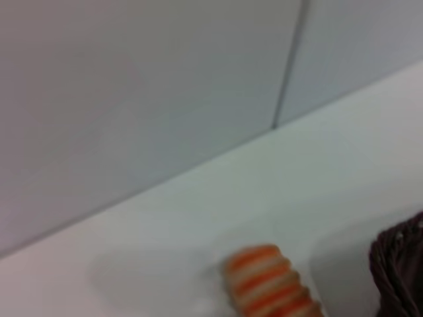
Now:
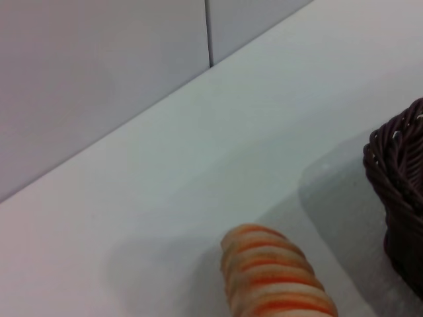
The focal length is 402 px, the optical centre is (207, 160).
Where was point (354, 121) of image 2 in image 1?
[388, 189]
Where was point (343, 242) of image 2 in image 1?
[369, 293]
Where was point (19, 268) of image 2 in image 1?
[94, 271]
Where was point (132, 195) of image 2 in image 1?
[193, 223]
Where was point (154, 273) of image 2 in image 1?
[207, 294]
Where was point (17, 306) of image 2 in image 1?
[91, 303]
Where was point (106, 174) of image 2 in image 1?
[172, 201]
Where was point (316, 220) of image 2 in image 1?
[348, 271]
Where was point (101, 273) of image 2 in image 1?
[163, 286]
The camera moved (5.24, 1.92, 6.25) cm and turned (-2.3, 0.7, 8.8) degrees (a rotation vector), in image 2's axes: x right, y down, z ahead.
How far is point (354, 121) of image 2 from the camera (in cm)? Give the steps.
In image 1: (388, 189)
Lens distortion: small
Corrected for the turn = (388, 189) rotated by (2.3, -0.7, -8.8) degrees = (383, 145)
Disparity in x = 383 − 354 = 29 px
Pixels from centre = 383 − 207 = 176 px
Depth = (focal length × move right − pixels from centre × move ahead) / disparity = (402 × 5.24 − 176 × 6.25) / 29 = (2106.48 − 1100) / 29 = 1006.48 / 29 = 34.7 cm
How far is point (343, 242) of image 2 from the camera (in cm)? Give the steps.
In image 1: (369, 293)
Lens distortion: small
Corrected for the turn = (369, 293) rotated by (2.3, -0.7, -8.8) degrees = (378, 249)
Disparity in x = 378 − 343 = 35 px
Pixels from centre = 378 − 207 = 171 px
Depth = (focal length × move right − pixels from centre × move ahead) / disparity = (402 × 5.24 − 171 × 6.25) / 35 = (2106.48 − 1068.75) / 35 = 1037.73 / 35 = 29.6 cm
